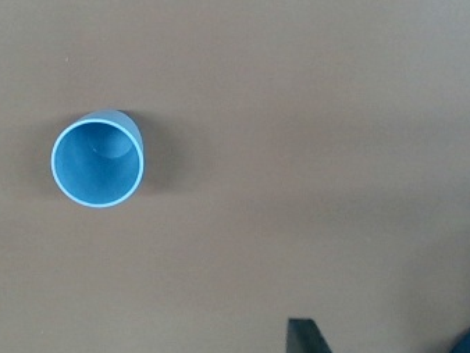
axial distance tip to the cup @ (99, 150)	39.8 centimetres
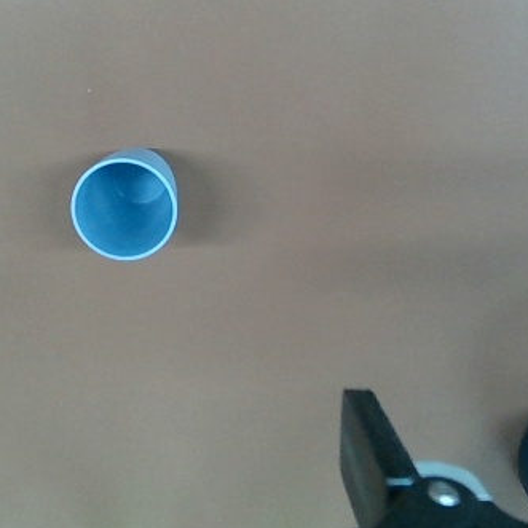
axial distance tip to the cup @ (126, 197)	39.7 centimetres
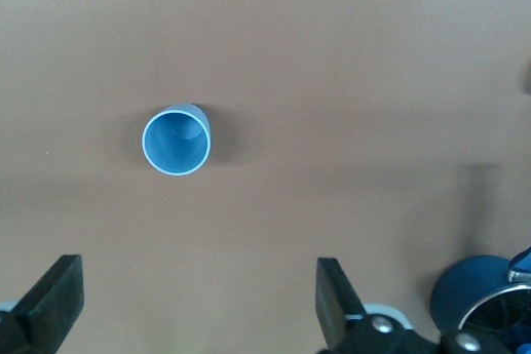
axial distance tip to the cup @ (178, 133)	39.7 centimetres
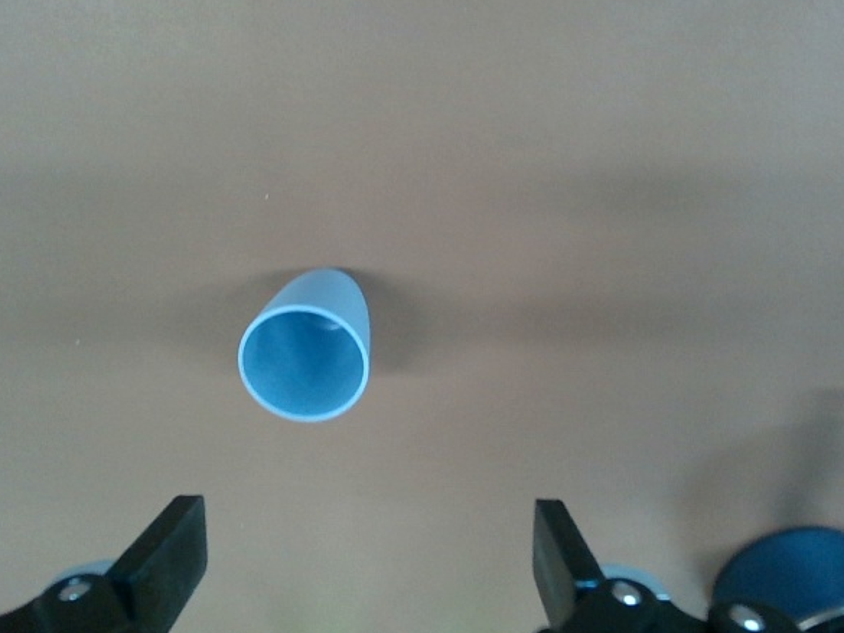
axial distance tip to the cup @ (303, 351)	24.9 centimetres
